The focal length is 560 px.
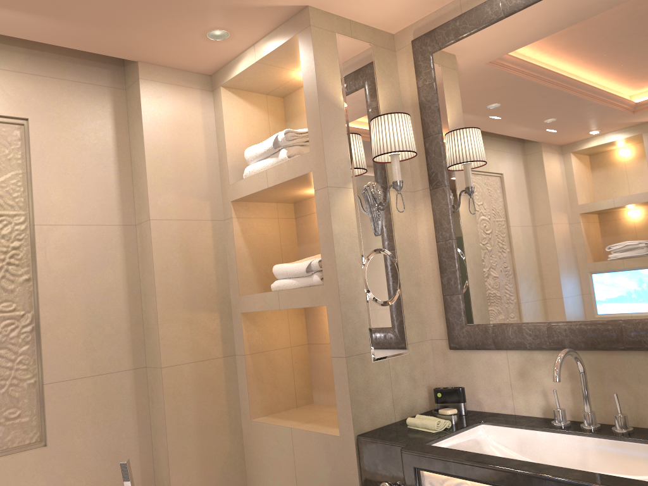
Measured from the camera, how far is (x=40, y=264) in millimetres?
2273

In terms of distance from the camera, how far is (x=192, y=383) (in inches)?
97.2

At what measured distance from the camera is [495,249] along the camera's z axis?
2126mm

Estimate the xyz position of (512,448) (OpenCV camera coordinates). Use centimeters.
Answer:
(66, 71, 195)

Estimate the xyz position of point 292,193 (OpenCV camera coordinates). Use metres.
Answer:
(-0.15, -0.23, 2.60)

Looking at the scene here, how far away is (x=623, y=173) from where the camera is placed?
1.78 m

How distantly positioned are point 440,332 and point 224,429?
3.49 feet

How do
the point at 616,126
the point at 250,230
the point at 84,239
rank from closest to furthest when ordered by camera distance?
the point at 616,126 → the point at 84,239 → the point at 250,230

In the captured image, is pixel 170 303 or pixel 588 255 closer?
pixel 588 255

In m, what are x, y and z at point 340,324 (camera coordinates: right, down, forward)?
(0.06, 0.30, 2.08)

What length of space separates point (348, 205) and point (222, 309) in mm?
852

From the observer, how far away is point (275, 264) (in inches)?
109

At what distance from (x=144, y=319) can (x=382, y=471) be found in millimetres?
1236

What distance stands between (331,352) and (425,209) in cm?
74

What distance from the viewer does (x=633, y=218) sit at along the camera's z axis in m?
1.76

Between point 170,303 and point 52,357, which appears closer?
point 52,357

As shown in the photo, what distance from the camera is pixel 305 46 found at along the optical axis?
2206 millimetres

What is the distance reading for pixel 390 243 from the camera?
230 centimetres

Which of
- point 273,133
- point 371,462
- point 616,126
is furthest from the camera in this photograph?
point 273,133

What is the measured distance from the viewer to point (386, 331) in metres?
2.21

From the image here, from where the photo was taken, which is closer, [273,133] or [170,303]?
[170,303]

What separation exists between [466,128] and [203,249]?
1.28 m

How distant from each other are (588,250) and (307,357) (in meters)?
1.45
